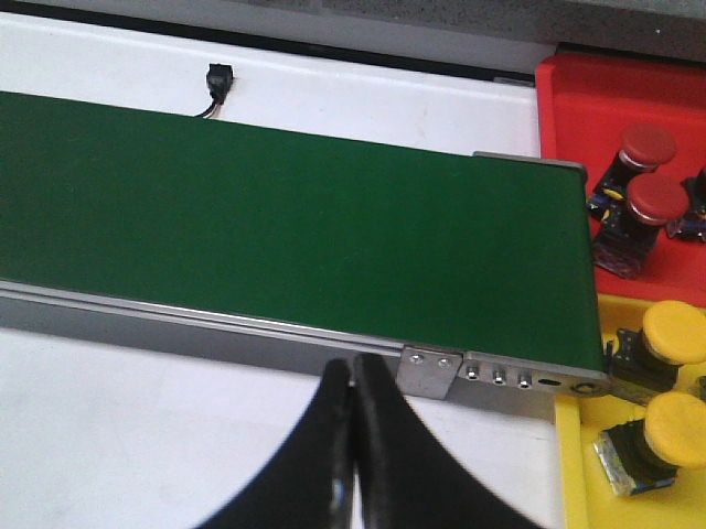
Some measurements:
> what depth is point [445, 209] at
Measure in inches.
13.8 in
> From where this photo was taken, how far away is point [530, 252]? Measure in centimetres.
33.4 cm
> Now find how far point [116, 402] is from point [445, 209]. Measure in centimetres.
24.2 cm
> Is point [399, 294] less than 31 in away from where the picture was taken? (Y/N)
Y
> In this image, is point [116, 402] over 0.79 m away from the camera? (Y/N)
N
